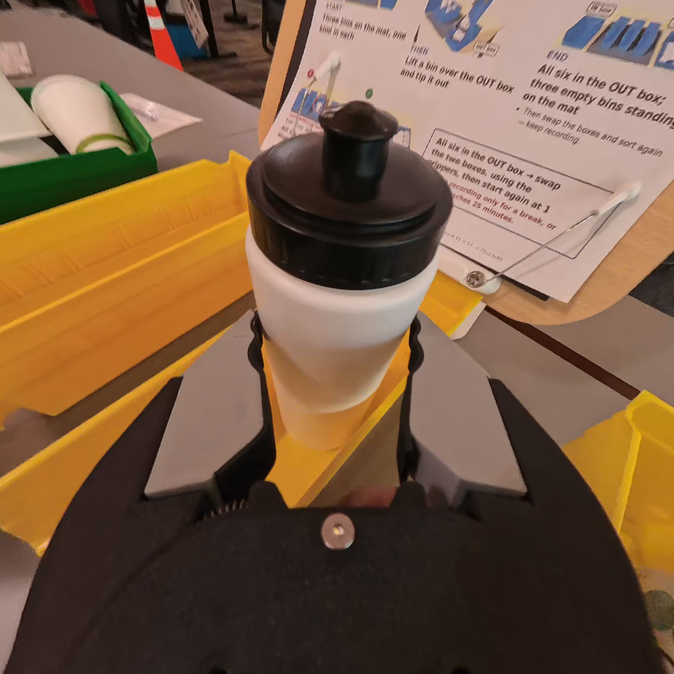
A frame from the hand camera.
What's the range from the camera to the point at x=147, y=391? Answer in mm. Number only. 153
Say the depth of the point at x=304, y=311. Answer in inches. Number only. 3.6
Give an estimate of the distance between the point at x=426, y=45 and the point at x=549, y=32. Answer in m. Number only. 0.073
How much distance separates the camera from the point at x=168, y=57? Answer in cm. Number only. 247.6
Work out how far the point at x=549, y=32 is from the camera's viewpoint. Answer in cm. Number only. 16.4
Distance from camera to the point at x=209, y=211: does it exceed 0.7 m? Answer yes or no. no
